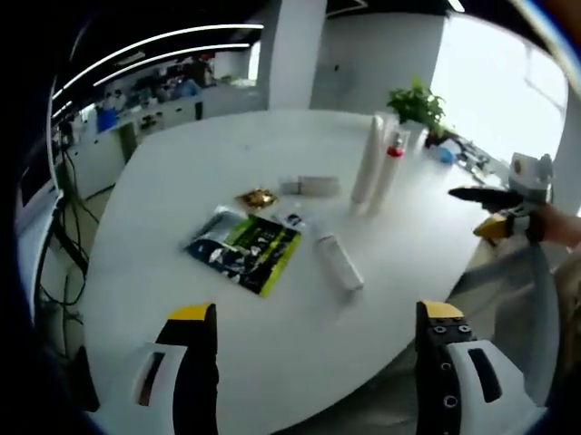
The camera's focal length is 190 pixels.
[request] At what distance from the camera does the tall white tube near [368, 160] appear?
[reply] about 271 mm
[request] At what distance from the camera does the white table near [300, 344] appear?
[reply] about 177 mm
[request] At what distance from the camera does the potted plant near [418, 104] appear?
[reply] about 739 mm
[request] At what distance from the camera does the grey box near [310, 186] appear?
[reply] about 367 mm
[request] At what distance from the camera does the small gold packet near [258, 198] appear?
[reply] about 347 mm
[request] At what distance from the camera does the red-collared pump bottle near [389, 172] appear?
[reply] about 310 mm
